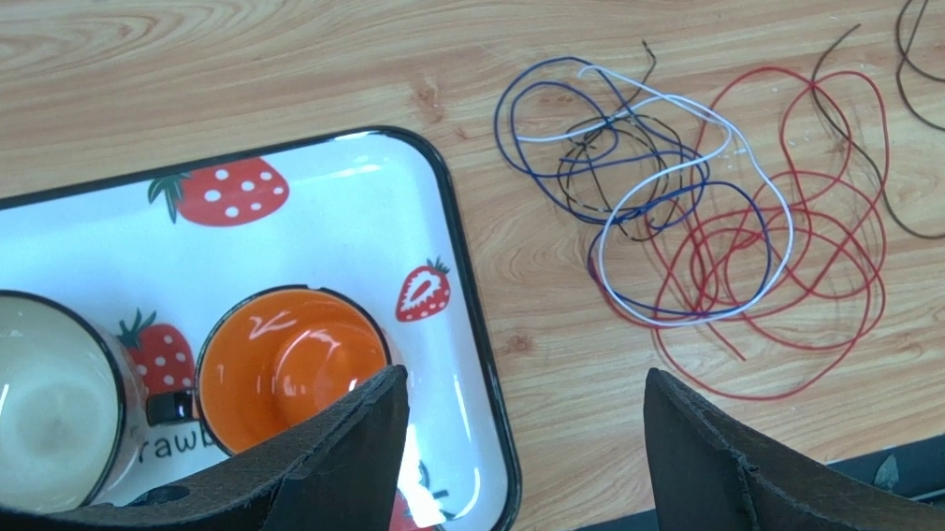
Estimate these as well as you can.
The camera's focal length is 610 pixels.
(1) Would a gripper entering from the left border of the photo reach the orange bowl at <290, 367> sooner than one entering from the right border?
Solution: yes
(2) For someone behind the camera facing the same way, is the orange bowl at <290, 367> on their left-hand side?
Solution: yes
